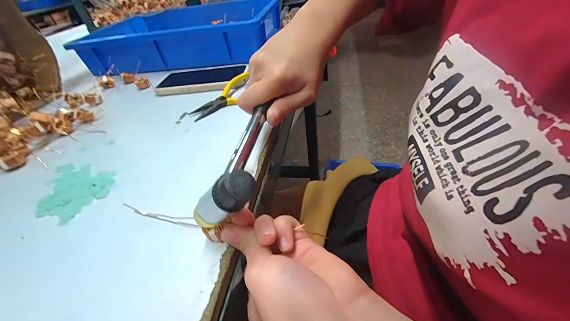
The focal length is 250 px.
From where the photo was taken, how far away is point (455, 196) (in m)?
0.136

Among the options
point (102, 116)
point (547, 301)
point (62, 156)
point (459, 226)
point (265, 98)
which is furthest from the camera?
point (102, 116)

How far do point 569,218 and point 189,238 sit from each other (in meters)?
0.217

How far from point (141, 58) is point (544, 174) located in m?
0.604

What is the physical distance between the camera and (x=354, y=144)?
56.86 inches

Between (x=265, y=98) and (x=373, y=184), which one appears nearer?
(x=265, y=98)

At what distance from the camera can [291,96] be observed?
9.34 inches

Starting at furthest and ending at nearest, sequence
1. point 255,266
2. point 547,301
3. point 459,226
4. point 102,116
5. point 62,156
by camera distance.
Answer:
point 102,116, point 62,156, point 255,266, point 459,226, point 547,301

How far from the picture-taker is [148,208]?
253 mm

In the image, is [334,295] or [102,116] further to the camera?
[102,116]

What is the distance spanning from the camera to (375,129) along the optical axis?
4.991 ft

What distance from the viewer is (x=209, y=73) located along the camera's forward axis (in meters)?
0.475

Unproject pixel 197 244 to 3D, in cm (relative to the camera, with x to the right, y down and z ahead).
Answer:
(-7.0, 6.7, 19.6)

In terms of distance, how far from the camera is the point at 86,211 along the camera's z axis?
0.241 m

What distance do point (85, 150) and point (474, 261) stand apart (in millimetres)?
410

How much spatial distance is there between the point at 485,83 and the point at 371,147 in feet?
4.263

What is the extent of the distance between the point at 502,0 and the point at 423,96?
0.070 m

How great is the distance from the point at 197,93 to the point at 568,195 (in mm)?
435

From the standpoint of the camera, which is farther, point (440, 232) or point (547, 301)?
point (440, 232)

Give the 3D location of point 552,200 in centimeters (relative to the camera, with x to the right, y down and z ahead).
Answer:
(10.5, 1.6, 9.6)

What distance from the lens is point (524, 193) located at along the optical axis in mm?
107

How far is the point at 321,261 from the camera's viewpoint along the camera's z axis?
0.158 meters

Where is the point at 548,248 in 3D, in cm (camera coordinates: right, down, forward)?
(9.8, 3.3, 9.1)
